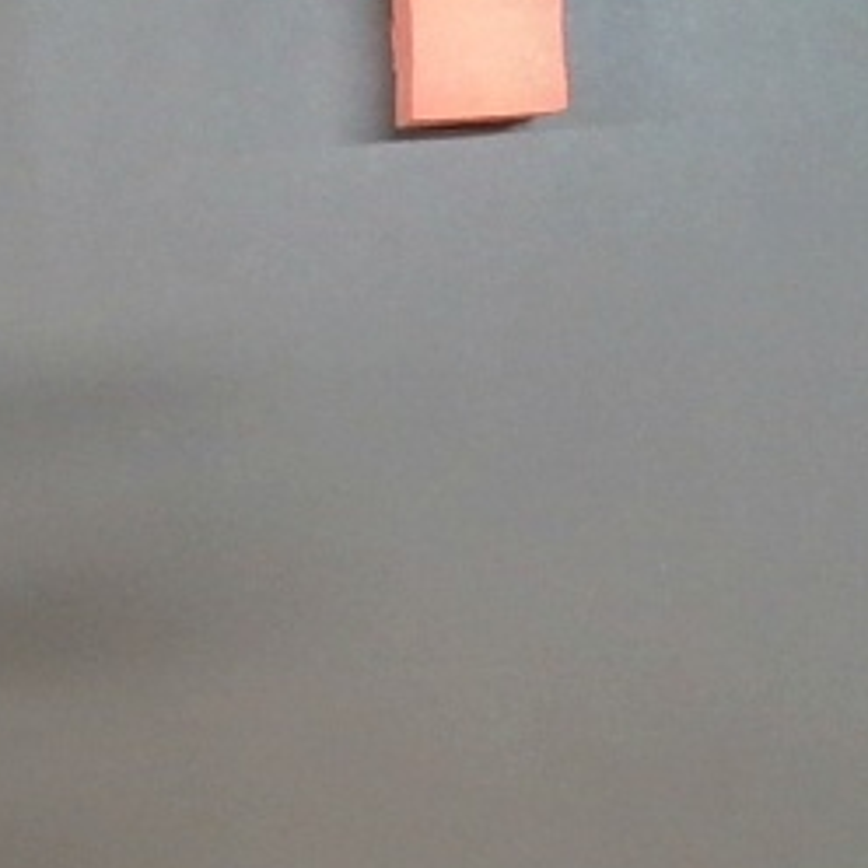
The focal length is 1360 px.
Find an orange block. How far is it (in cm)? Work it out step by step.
Location: (484, 5)
Edges: (392, 39), (560, 30)
Span in the image = √((560 - 392)² + (39 - 30)²) = 168 px
Real span ≈ 6.6 cm
Depth = focal length × real span / span in the image = 1360 × 6.6 / 168 = 53.4 cm
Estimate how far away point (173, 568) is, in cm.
61.5
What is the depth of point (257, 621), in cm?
61.9
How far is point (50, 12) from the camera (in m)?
0.57
